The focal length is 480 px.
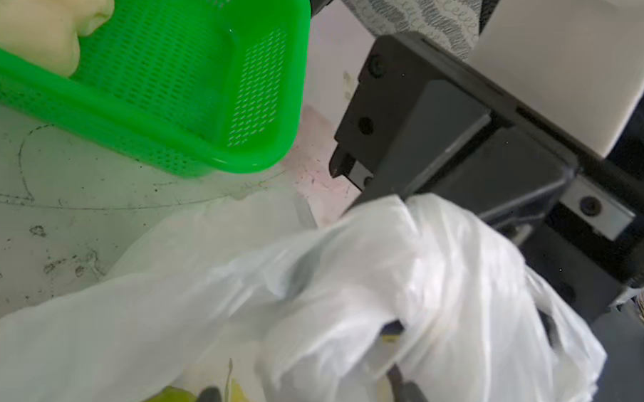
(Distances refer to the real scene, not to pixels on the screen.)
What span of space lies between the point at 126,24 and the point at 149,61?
0.136ft

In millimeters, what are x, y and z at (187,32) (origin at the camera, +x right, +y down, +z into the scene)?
(-143, -169, 489)

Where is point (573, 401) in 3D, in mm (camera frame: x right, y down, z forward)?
(63, 46, 128)

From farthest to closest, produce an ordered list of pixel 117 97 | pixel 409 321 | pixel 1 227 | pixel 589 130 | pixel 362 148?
1. pixel 117 97
2. pixel 1 227
3. pixel 362 148
4. pixel 589 130
5. pixel 409 321

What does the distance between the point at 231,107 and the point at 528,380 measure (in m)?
0.415

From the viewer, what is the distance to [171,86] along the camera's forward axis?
453 millimetres

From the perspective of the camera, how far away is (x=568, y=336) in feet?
0.409

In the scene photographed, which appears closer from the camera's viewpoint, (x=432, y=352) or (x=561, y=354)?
(x=432, y=352)

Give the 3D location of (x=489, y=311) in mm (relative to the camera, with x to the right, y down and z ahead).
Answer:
(35, 21, 105)

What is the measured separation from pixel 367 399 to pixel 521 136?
0.255ft

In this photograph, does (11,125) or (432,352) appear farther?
(11,125)

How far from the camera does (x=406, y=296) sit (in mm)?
98

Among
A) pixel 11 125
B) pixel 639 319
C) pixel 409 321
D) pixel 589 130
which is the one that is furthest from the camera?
pixel 639 319

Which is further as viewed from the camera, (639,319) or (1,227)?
(639,319)

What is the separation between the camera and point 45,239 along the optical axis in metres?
0.347

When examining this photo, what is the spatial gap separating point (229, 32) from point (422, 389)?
48.9 cm

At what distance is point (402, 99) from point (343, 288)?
0.079 meters

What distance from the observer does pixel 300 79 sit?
42.6 centimetres

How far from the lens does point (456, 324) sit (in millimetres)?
104

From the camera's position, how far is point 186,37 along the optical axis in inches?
19.09

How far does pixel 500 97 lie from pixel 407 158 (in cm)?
4.7

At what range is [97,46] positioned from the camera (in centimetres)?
41.9

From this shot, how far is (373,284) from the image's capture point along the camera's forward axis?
100mm
